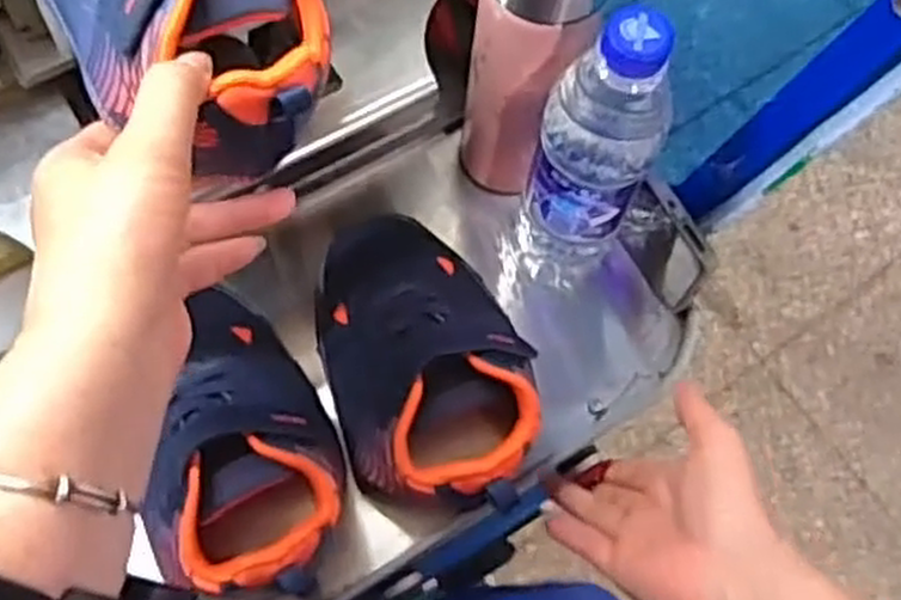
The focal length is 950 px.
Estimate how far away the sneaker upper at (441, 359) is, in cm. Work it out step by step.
Edges: (411, 218), (411, 503)
Real size ≈ 16.4 cm
Apparent size = 503 - 218 = 285 px
Distance = focal length × real size / apparent size = 950 × 16.4 / 285 = 54.7 cm
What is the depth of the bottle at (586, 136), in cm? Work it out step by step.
Edges: (663, 14), (538, 266)
Real size ≈ 15.6 cm
Apparent size = √((663 - 538)² + (266 - 14)²) = 281 px
Distance = focal length × real size / apparent size = 950 × 15.6 / 281 = 52.7 cm
